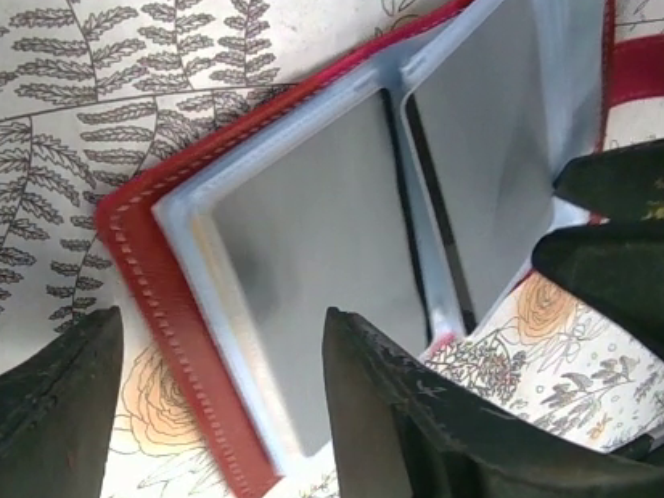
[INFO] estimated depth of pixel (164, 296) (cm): 14.9
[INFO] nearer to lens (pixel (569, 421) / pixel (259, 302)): pixel (259, 302)
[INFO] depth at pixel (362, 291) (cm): 18.3
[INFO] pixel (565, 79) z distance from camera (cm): 21.0
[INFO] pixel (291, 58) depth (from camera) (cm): 15.1
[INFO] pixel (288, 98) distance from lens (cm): 15.3
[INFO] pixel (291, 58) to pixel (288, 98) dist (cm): 0.9
